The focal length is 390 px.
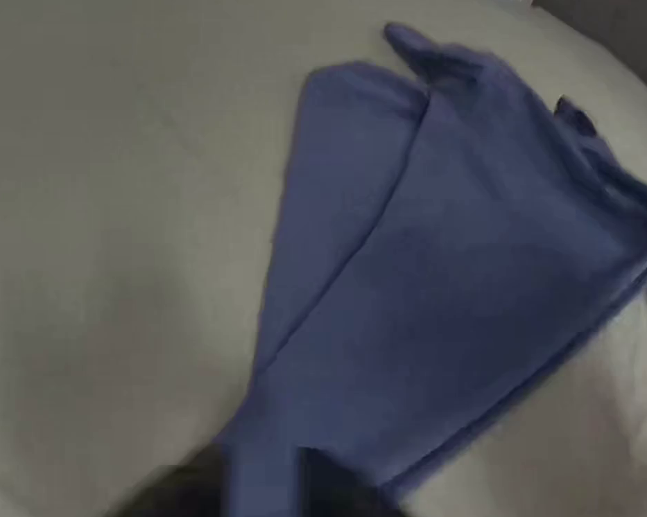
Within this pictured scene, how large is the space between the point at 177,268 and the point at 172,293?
0.016 m

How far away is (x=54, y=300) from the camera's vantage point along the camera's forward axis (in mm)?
183

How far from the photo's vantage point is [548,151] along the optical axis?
1.223 feet

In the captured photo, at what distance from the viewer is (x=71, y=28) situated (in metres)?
0.356

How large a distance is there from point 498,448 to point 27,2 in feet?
2.576

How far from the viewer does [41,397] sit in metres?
0.153

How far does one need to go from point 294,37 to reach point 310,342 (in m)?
0.365

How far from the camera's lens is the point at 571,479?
0.201 metres

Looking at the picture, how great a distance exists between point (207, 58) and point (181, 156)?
153mm

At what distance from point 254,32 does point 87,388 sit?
40.6 centimetres

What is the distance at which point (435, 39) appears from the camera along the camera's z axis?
513 mm

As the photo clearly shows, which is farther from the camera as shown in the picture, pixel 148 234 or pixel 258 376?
pixel 148 234

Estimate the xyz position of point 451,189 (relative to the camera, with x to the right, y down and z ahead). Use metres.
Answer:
(0.102, -0.055, 0.302)

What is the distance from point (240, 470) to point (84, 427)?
0.261ft

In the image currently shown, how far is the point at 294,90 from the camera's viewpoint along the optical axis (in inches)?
13.35

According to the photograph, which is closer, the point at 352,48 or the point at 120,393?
the point at 120,393

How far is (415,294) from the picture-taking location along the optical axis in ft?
0.790

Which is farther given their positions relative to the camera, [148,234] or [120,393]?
[148,234]

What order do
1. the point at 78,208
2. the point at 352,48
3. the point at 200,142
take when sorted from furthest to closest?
the point at 352,48 > the point at 200,142 > the point at 78,208

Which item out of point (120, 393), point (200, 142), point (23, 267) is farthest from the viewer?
point (200, 142)

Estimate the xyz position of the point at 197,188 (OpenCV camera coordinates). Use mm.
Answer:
(-82, -47, 248)

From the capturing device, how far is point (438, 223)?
278 mm

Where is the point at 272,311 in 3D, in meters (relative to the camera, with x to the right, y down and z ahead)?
(-0.028, 0.029, 0.212)
